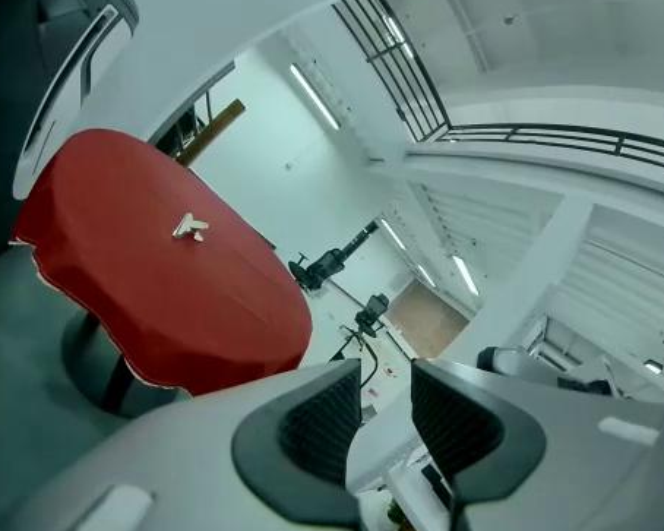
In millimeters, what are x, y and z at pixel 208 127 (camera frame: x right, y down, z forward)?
(-1411, -1454, 2122)

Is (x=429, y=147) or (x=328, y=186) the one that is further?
(x=328, y=186)

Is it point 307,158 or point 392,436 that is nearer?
point 392,436

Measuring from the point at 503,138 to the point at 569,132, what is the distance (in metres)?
0.806

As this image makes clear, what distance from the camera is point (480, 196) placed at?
6.278ft

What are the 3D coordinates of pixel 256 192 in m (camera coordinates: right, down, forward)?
(-1.350, -1.261, 3.814)

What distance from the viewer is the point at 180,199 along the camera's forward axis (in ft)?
2.364

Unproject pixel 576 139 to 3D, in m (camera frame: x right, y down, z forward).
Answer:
(2.378, -1.301, 1.166)

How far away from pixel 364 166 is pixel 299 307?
3.859 metres

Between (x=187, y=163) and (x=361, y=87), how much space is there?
7.713ft

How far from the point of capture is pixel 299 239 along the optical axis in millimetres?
4467

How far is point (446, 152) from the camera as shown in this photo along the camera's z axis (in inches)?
86.66

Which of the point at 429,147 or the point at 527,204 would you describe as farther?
the point at 429,147

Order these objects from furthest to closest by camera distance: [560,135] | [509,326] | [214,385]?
[560,135], [509,326], [214,385]

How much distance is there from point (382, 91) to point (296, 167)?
1.937 m

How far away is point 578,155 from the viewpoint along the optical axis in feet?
3.023

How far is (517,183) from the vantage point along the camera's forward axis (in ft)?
4.431

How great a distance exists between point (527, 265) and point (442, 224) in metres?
2.911

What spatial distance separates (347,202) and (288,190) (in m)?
1.163

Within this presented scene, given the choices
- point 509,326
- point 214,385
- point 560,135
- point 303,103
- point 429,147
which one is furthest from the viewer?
point 303,103

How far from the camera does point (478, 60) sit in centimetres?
255.0

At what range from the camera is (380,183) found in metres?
4.314

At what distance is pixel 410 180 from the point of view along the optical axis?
2971 mm
